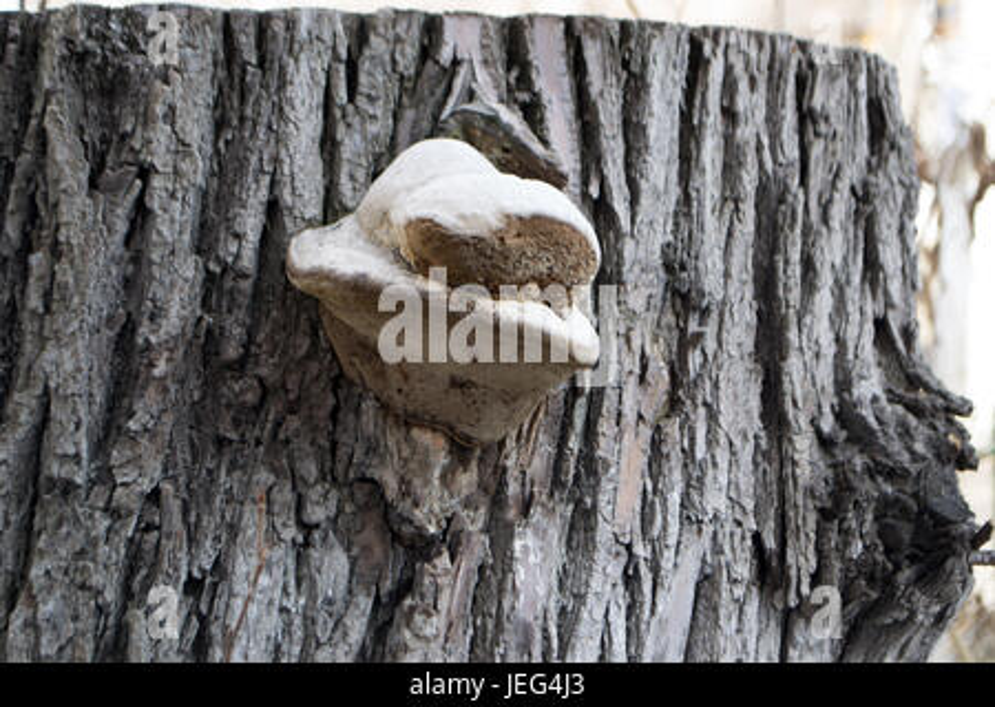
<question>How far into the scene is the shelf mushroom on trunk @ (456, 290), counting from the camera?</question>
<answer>65.9 centimetres</answer>
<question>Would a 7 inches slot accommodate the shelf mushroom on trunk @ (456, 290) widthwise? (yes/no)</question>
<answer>yes</answer>
